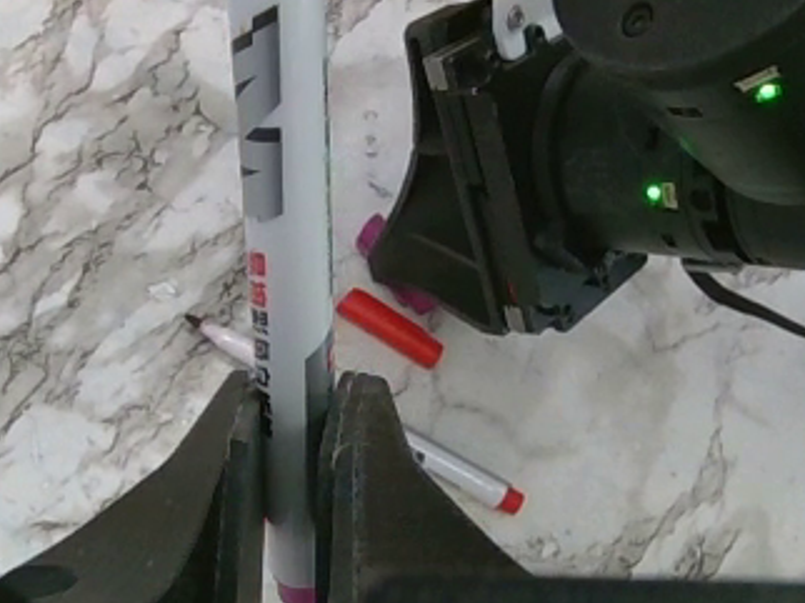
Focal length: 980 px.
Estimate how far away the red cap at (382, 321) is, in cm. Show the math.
True span ≈ 4.0 cm
Endpoints: (345, 298), (438, 357)
Span in the image = √((438 - 345)² + (357 - 298)²) = 110 px
Distance = focal length × true span / span in the image = 980 × 4.0 / 110 = 35.6 cm
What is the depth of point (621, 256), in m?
0.304
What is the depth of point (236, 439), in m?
0.112
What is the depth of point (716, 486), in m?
0.382
